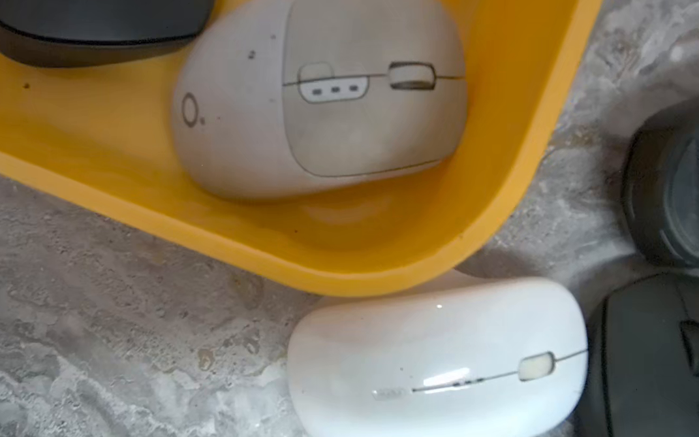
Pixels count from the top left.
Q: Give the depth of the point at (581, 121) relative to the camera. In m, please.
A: ~0.185 m
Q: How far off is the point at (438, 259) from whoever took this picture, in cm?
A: ~11.4 cm
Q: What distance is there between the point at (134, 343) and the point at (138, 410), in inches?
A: ~1.1 in
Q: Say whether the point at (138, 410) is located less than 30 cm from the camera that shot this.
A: yes
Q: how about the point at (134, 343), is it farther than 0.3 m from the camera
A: no
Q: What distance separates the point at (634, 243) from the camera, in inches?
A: ~7.3 in
